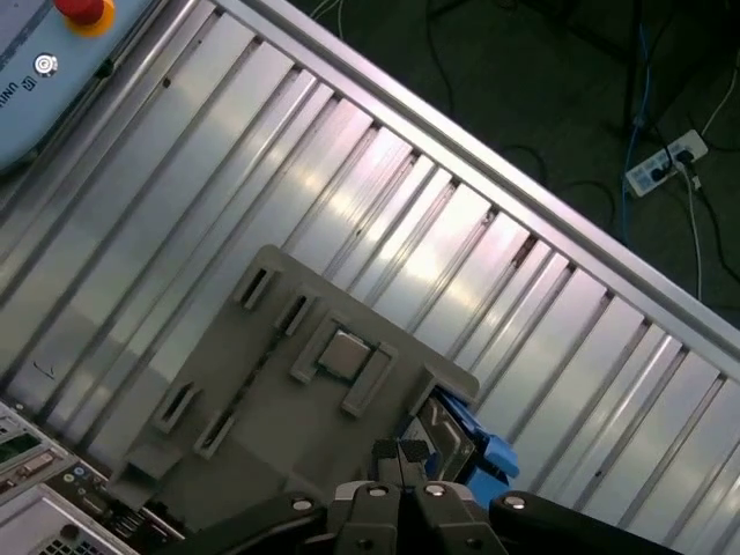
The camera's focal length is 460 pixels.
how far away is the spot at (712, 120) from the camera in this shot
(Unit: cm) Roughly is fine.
Approximately 124cm.
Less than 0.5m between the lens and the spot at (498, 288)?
Yes.
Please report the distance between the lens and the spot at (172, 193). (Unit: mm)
Approximately 370mm.
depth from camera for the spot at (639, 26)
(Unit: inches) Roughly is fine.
Approximately 44in.
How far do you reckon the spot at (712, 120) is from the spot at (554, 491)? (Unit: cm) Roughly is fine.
Approximately 132cm.
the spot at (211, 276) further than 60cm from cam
No.
